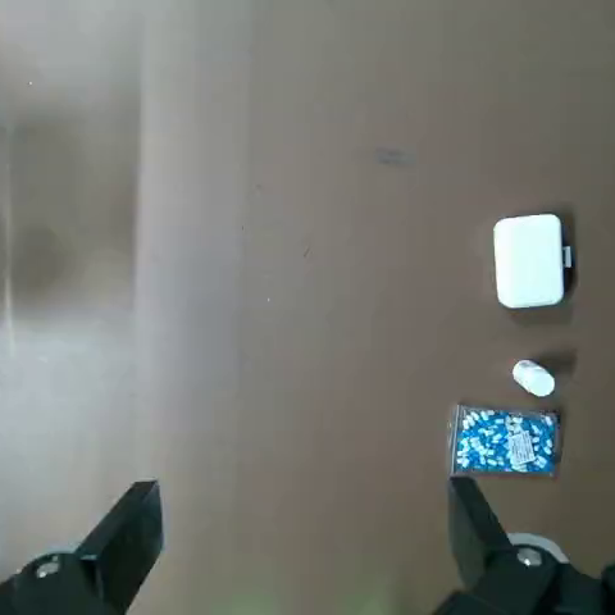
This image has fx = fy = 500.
gripper opening for the blue packet	3.2 inches
the blue packet depth	25.4 inches
the blue packet length	5.6 inches
